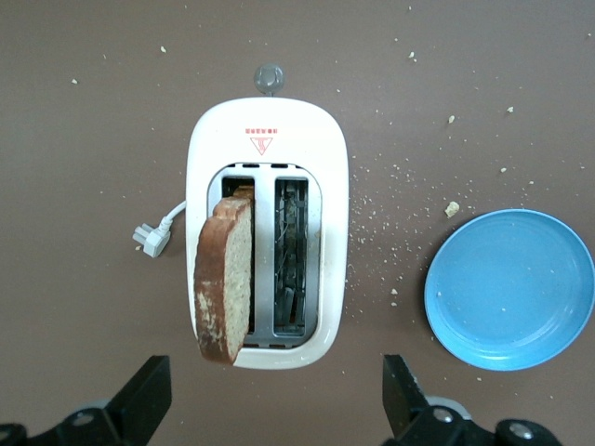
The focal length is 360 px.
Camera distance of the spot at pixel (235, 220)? ~236 millimetres
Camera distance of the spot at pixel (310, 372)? ~471 millimetres
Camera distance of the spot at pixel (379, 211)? ~436 millimetres
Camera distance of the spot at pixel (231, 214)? ~239 millimetres
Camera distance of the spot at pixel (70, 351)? ~479 millimetres
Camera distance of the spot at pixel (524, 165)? ~422 millimetres
